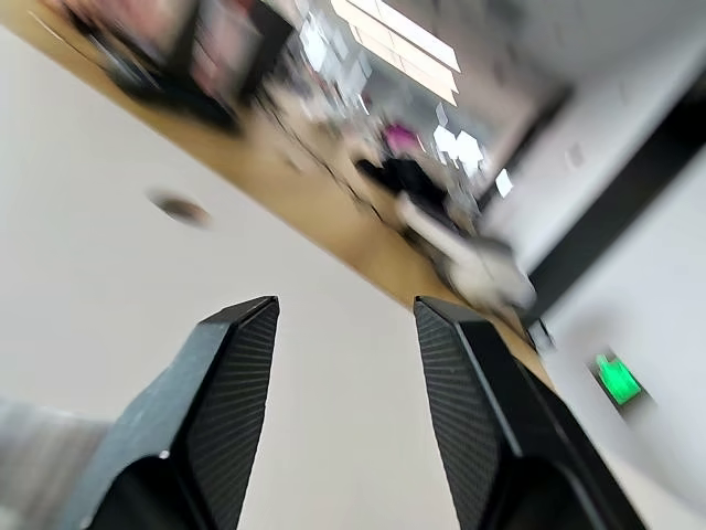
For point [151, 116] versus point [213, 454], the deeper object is point [151, 116].
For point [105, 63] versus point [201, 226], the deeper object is point [105, 63].
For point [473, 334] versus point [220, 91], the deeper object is point [220, 91].
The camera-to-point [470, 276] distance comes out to 53.3 centimeters.
